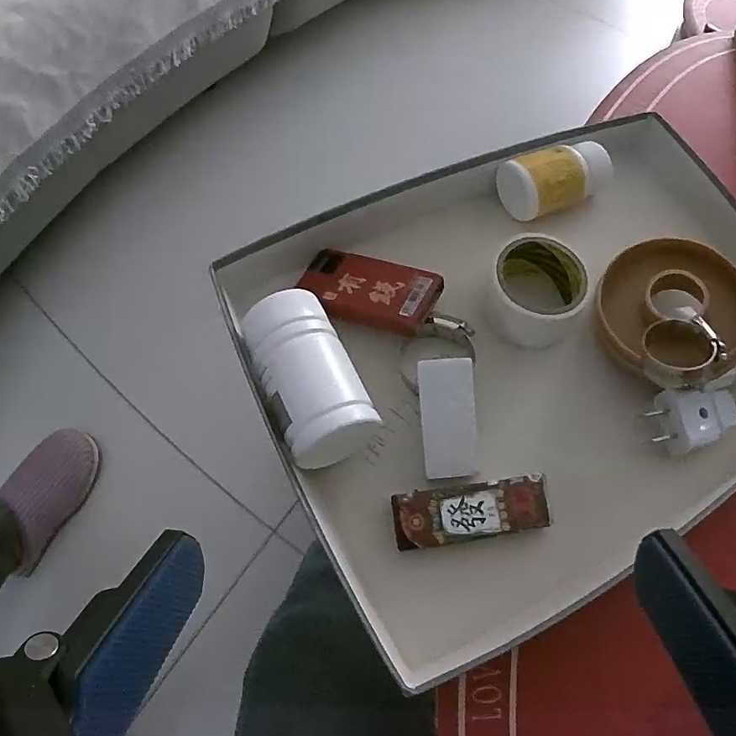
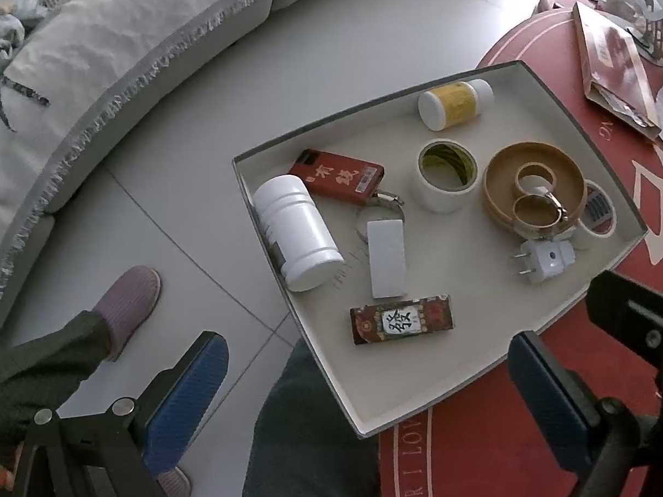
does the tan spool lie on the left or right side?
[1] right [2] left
1
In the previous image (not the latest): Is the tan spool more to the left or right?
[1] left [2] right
2
